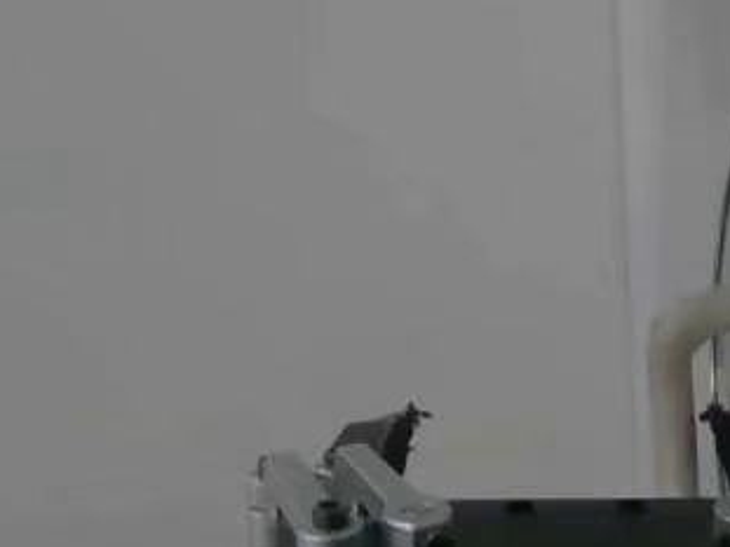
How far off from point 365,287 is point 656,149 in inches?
8.71

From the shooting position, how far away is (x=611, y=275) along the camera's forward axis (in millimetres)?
547

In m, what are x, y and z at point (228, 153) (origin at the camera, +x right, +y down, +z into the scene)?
(-0.091, -0.084, 0.563)

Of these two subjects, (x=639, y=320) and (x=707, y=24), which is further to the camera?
(x=639, y=320)

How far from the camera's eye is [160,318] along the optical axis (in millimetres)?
561

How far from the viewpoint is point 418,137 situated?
1.825ft

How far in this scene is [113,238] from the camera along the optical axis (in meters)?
0.565

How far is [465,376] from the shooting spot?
1.794 feet

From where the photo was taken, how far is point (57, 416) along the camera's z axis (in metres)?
0.563

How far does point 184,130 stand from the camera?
1.855 ft

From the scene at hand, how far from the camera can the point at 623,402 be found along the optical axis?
54.0cm

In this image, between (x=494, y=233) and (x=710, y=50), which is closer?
(x=710, y=50)

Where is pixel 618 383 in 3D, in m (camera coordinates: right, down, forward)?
(0.184, 0.081, 0.542)

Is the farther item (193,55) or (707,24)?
(193,55)

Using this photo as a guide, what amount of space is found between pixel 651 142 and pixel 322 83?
23.6 centimetres

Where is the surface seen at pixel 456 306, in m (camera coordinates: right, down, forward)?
(0.066, 0.023, 0.549)

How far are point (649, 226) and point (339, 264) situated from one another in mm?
215

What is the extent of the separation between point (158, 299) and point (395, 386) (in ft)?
0.560

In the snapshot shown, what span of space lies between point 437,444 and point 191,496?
6.58 inches

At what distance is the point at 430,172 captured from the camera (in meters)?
0.555

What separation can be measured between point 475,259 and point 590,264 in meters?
0.085
